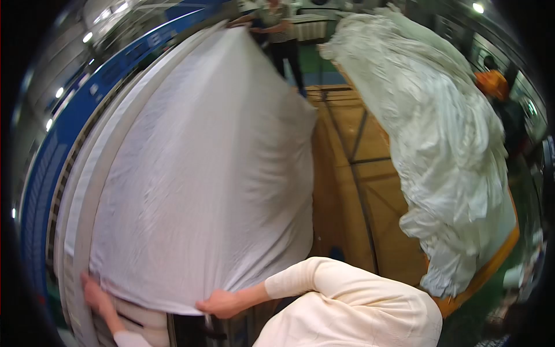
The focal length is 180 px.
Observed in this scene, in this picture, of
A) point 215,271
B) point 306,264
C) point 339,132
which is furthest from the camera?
point 339,132

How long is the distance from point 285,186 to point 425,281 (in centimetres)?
111.9

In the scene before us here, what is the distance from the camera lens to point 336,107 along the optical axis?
2.263m

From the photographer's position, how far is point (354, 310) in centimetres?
16.5

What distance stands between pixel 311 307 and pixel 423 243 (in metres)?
0.600

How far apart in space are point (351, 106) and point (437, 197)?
2404 millimetres

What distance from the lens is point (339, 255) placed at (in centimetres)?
123.3

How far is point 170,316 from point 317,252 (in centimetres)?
115.9

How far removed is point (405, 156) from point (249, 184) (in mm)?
784

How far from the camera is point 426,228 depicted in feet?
1.680

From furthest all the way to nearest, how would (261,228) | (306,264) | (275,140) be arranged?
(275,140), (261,228), (306,264)

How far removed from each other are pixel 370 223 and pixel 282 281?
1320 mm

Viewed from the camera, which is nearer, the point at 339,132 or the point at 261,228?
the point at 261,228

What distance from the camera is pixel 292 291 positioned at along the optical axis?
32.9 cm

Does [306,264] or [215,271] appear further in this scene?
[215,271]

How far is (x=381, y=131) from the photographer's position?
856mm

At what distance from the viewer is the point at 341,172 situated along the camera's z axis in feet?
5.075

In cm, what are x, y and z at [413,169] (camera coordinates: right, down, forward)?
(54.5, -4.9, 59.7)

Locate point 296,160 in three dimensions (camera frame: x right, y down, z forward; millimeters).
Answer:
(116, -184, 1552)

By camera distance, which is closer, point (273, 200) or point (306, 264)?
point (306, 264)

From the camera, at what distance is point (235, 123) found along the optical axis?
91.4cm

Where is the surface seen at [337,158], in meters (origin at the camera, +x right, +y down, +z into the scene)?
(0.522, -0.227, 1.656)

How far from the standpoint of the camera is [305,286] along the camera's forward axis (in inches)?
12.64
